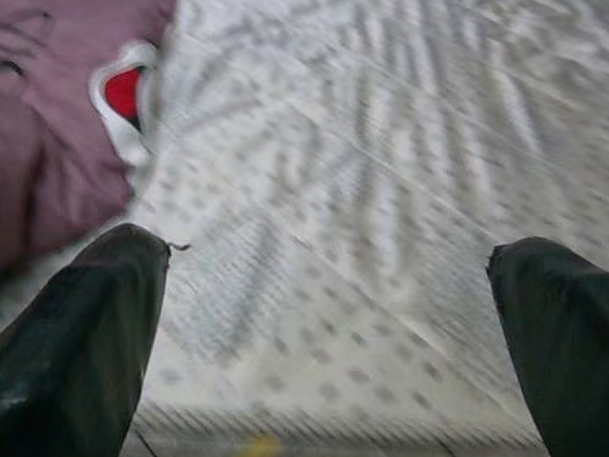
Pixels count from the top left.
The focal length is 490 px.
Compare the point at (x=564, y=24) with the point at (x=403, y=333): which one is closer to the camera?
The point at (x=403, y=333)

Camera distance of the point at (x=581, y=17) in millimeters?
About 594mm

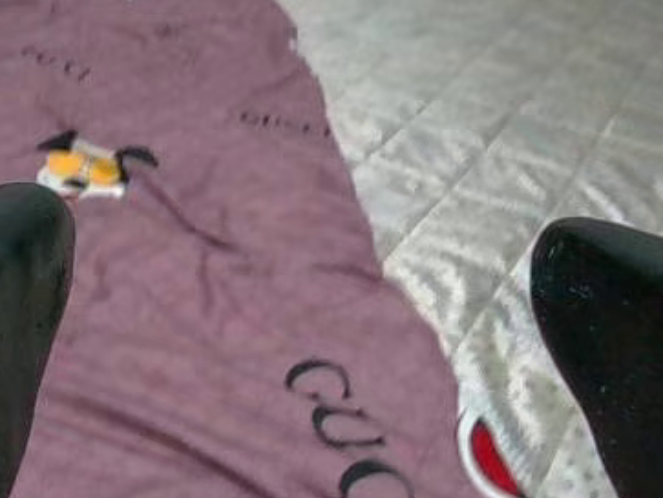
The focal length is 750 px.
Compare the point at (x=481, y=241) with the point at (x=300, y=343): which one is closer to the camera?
The point at (x=300, y=343)

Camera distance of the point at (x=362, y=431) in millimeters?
About 489mm

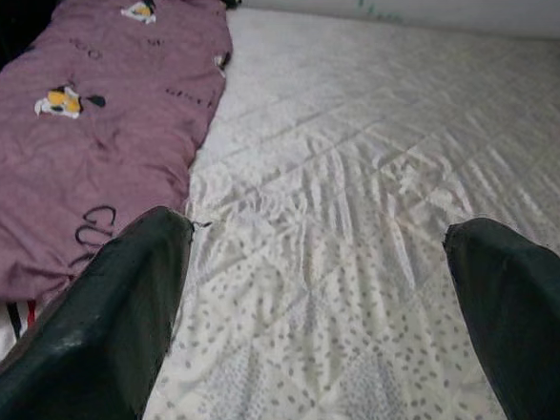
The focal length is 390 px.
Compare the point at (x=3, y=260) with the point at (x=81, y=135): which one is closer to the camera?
The point at (x=3, y=260)

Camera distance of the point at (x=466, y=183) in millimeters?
About 700mm

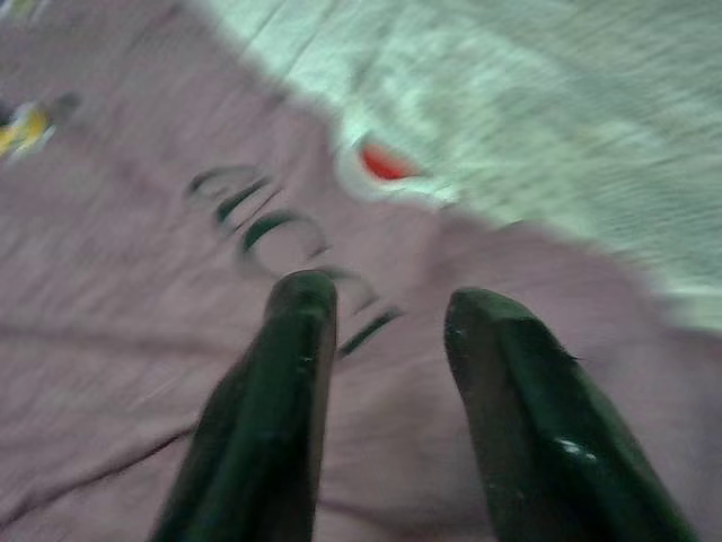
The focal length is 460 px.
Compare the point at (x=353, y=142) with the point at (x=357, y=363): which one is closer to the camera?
The point at (x=357, y=363)

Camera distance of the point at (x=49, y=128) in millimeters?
About 431mm

